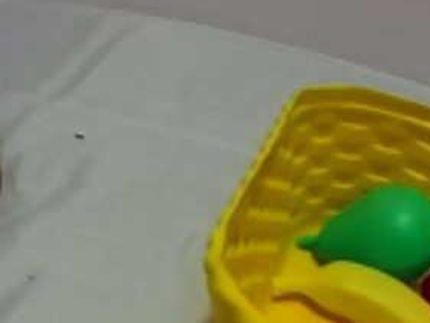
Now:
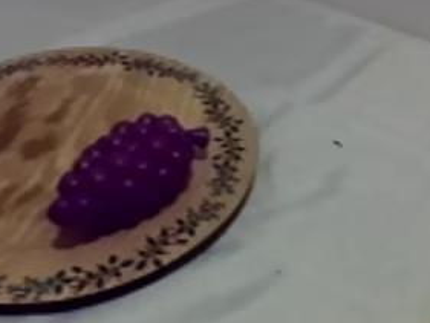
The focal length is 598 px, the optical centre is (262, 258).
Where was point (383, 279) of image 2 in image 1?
[138, 262]
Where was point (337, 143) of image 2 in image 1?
[79, 136]
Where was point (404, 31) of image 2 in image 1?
[145, 11]
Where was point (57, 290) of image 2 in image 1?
out of view
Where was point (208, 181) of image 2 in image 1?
out of view
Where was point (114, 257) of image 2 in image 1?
out of view
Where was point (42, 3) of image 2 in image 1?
out of view
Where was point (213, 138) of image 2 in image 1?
out of view
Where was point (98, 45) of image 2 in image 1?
out of view
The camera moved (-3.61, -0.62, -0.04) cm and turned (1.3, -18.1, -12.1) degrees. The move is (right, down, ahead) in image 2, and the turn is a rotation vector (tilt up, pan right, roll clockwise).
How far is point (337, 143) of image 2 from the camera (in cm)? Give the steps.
Same point in image 1: (79, 136)
Lens distortion: too large to triangulate
Depth ≈ 46.5 cm
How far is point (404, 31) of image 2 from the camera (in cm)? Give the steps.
Same point in image 1: (145, 11)
Lens distortion: too large to triangulate
Depth ≈ 63.8 cm
